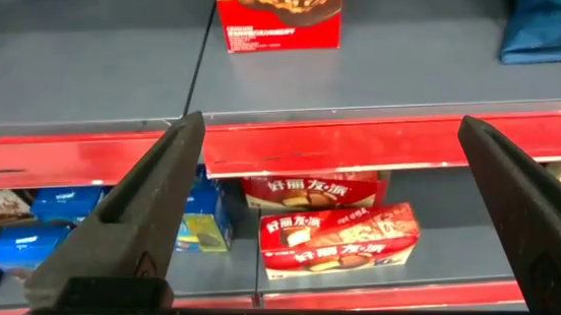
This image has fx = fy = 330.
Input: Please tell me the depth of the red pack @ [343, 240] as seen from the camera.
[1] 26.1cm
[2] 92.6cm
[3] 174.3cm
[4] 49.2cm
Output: [4]
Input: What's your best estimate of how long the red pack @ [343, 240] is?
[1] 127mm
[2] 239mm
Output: [2]
